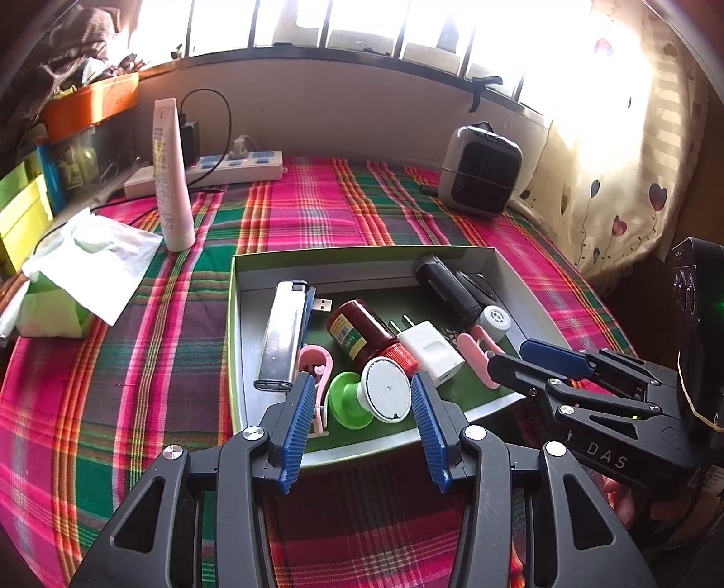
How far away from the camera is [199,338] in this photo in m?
0.17

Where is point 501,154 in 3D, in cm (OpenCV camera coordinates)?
(20.0, -21.8, 31.6)

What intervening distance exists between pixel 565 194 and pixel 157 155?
0.72 metres

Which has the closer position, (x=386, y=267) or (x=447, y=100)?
(x=386, y=267)

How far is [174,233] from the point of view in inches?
8.33

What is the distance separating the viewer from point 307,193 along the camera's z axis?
13.54 inches

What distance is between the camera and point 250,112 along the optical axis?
40.5cm

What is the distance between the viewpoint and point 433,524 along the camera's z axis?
0.12m

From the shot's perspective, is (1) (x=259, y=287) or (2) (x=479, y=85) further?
(2) (x=479, y=85)

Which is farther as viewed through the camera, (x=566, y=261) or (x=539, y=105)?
(x=539, y=105)

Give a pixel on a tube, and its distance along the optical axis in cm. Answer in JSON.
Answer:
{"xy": [170, 181], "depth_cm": 17.5}

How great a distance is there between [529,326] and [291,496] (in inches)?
9.13

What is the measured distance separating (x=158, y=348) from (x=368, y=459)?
15.8 cm

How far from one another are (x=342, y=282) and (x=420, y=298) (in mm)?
67

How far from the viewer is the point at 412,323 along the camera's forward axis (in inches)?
8.39

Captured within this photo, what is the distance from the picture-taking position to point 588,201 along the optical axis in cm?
42.2

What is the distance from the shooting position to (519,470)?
6.1cm

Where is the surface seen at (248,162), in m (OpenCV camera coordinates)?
(-0.164, -0.211, 0.342)
